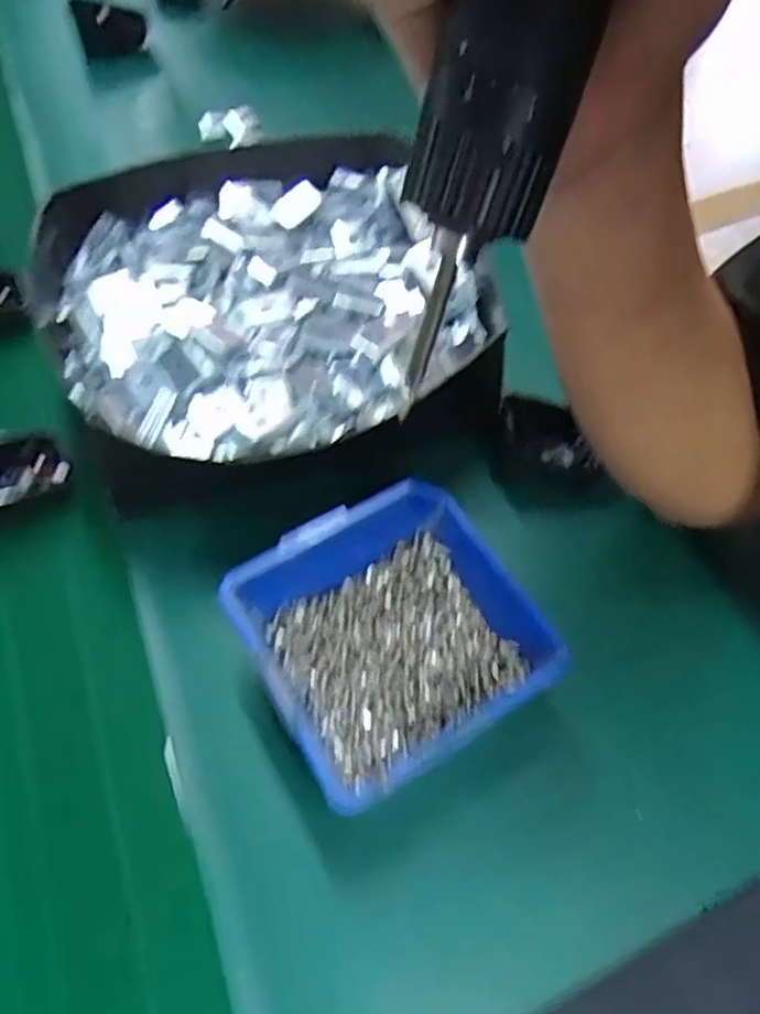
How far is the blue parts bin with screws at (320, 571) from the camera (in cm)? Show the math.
Edge pixels: (276, 712), (501, 564)
Real size ≈ 12.5 cm
Size in the image = √((501 − 276)² + (712 − 564)²) = 269 px
Focal length ≈ 710 px
Distance = focal length × real size / size in the image = 710 × 12.5 / 269 = 33.0 cm
